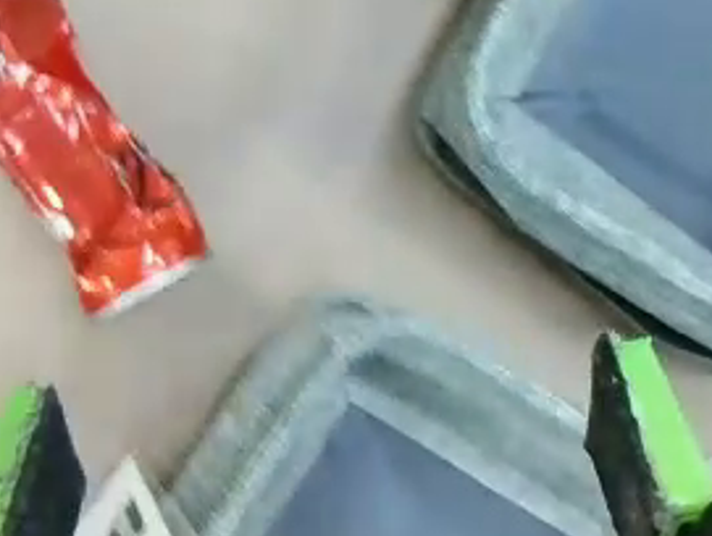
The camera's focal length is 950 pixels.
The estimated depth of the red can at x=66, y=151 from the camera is 12.4 inches.
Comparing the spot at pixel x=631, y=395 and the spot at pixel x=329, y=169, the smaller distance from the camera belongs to the spot at pixel x=631, y=395.
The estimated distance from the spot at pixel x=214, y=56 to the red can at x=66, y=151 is 3.1 inches.
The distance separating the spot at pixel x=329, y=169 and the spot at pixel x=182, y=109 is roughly 2.5 inches.
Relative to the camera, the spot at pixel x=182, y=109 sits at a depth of 14.2 inches.
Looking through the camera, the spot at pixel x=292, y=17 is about 14.5 inches away.
